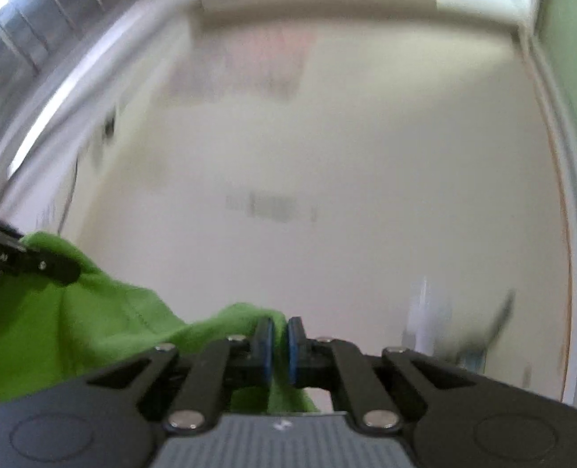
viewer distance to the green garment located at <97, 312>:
7.8 in.
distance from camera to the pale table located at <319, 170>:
32.9 in.
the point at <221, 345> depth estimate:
3.5 in.
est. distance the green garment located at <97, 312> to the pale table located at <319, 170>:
27.9 in.
